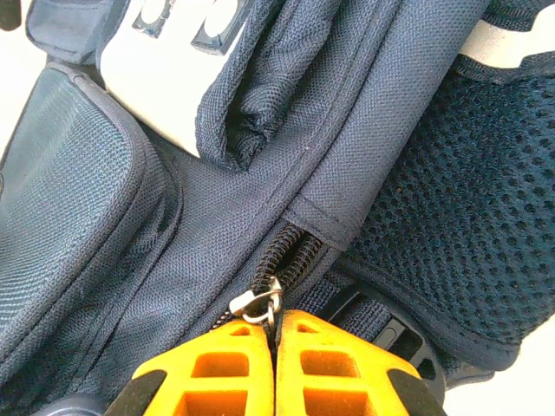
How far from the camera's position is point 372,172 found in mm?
91

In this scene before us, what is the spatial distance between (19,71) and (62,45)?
412 millimetres

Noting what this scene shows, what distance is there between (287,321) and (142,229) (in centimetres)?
6.1

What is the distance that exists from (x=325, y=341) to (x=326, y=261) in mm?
25

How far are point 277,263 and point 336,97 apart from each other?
47 millimetres

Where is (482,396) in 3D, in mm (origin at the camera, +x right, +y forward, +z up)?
(79, 130, -73)

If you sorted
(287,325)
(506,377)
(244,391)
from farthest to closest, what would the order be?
(506,377) → (287,325) → (244,391)

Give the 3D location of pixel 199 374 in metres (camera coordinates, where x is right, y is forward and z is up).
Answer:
(-0.016, 0.066, -0.033)

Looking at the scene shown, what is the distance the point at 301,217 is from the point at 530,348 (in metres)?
0.103

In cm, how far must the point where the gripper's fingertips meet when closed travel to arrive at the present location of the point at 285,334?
1.9

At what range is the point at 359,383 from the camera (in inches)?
2.32

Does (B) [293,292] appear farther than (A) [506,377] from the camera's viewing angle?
No

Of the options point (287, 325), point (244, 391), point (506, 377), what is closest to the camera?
point (244, 391)

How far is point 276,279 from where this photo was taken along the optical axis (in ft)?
0.290

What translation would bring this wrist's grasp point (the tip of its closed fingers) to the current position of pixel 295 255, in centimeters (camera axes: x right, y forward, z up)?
(0.3, -0.1, 2.2)

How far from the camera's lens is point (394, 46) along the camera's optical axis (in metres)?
0.086

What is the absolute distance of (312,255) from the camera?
0.302ft

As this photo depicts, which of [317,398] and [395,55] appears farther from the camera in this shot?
[395,55]

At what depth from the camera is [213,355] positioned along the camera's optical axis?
71 mm

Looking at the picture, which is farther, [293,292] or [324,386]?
[293,292]

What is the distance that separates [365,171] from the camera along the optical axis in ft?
0.297

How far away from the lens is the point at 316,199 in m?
0.091

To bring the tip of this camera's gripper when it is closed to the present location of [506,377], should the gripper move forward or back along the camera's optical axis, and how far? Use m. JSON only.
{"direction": "forward", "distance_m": 0.032}

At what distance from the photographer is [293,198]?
9.2 centimetres

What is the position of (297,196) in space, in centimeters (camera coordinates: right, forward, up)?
(0.5, 9.2, 0.3)

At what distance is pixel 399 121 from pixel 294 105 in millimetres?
29
